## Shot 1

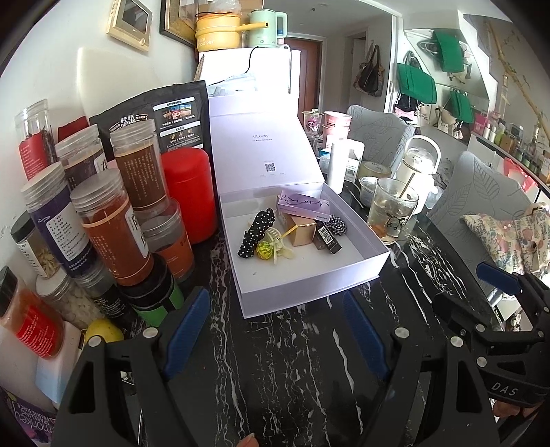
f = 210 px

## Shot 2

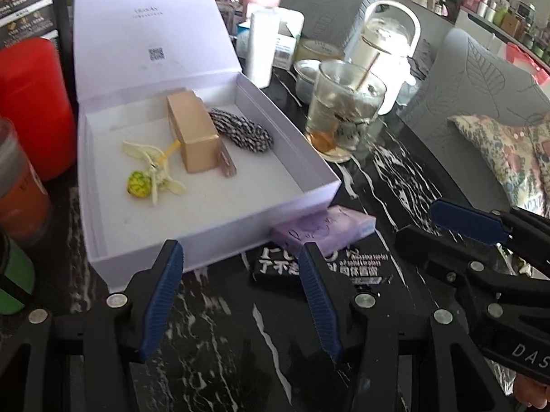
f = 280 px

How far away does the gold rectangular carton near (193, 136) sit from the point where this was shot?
28.0 cm

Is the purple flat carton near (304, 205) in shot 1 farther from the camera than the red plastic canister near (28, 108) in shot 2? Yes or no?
yes

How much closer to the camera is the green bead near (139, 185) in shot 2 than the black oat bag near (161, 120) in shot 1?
4.7 cm

